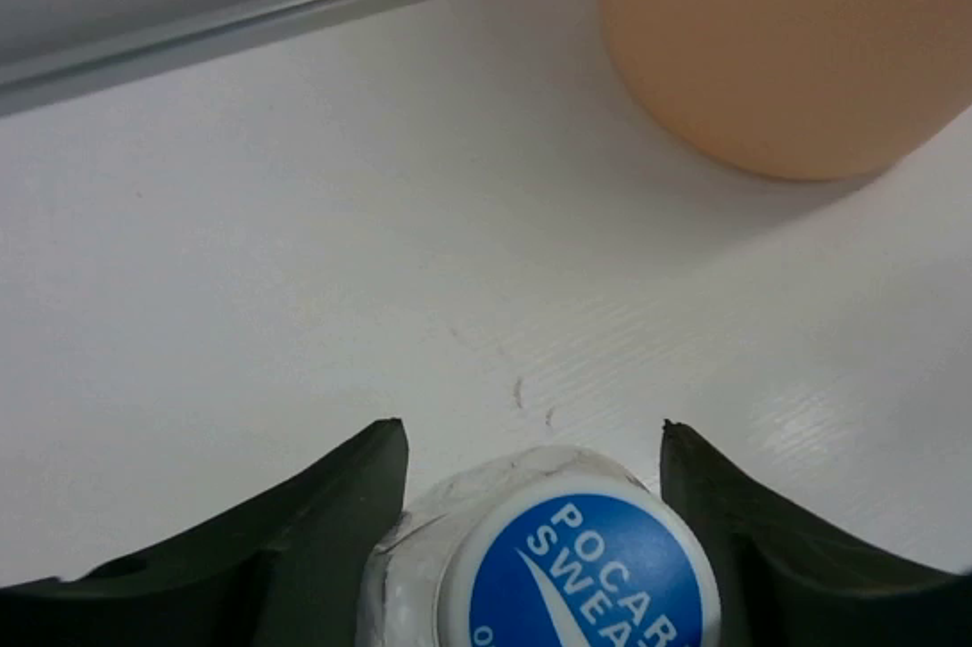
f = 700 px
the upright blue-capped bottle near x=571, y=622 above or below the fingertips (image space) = Below.
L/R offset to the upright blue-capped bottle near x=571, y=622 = Right 0.3 in.
